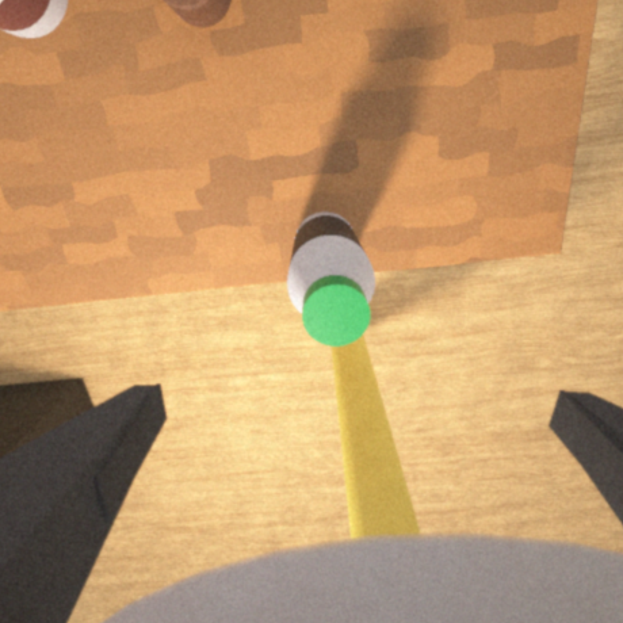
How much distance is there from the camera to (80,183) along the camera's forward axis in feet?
0.846

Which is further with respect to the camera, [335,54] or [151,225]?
[151,225]

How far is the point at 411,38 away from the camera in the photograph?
222mm

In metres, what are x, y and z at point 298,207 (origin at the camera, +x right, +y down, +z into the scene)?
(-0.010, -0.080, 0.267)

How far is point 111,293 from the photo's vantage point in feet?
0.970

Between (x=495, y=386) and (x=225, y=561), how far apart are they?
4.021 ft

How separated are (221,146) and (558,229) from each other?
0.262 metres

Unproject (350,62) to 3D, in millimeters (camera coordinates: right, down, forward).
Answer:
(25, -165, 227)

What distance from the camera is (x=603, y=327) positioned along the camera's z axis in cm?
103.9

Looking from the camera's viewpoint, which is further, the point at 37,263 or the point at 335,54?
the point at 37,263

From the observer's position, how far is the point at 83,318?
3.350 ft

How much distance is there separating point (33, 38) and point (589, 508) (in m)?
1.843

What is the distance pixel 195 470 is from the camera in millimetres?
1270

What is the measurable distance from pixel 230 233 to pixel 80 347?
1.020 metres

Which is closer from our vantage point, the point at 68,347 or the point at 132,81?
the point at 132,81

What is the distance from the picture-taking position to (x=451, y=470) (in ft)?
4.165

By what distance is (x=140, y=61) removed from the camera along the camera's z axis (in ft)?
0.739
